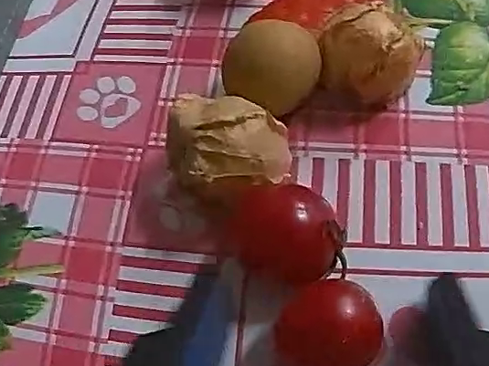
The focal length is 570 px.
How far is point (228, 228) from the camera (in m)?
0.137
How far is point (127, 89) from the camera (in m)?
0.158
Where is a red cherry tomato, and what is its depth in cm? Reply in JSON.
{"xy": [328, 328], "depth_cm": 10.6}
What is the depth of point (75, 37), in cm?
16.9
